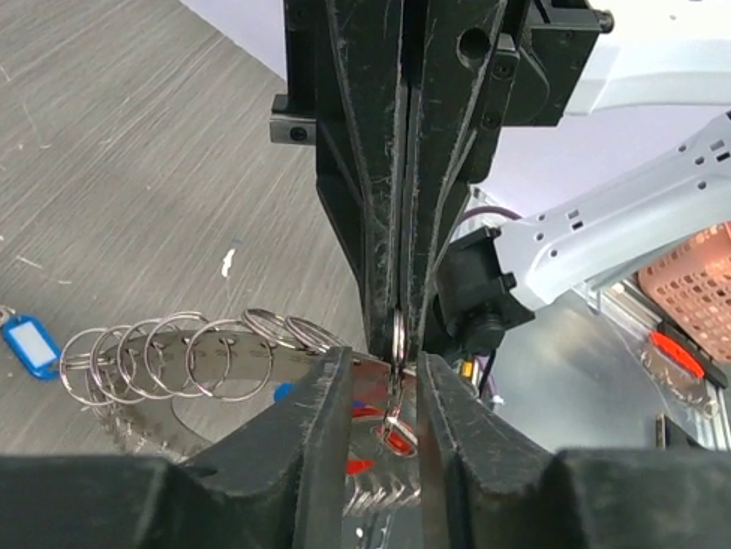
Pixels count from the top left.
Input: Please determine whether the spot at pixel 292,114 is closer to the camera than the spot at pixel 77,153. (yes/no)
Output: Yes.
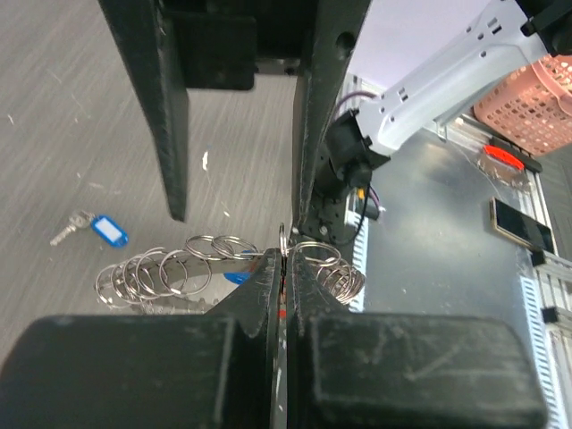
Input: Please determine whether the spot at pixel 406,29 is closer to the camera than the spot at pixel 138,27. (yes/no)
Output: No.
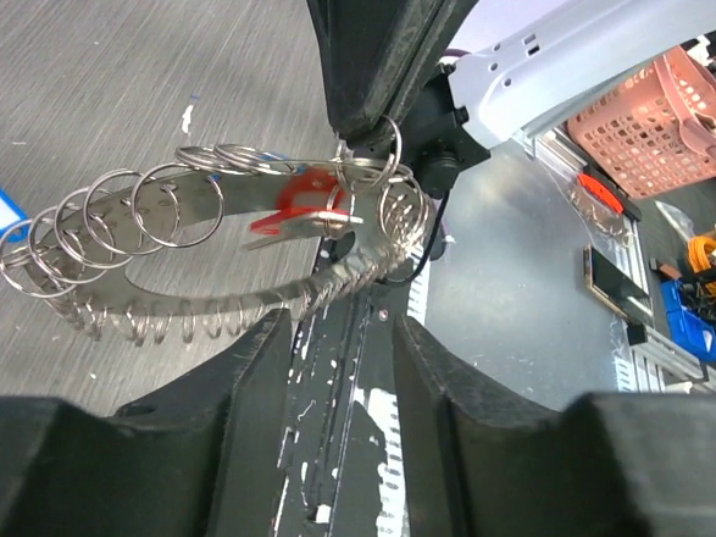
Input: Please determine whether the spot at pixel 489,476 is closer to the camera than the spot at pixel 597,122. (yes/no)
Output: Yes.
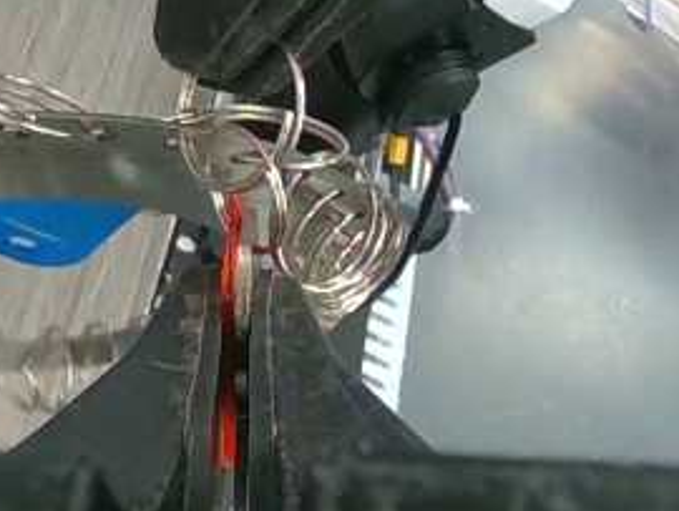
Input: Please determine whether the spot at pixel 491,49 is closer to the camera than the spot at pixel 564,283. (yes/no)
Output: Yes.
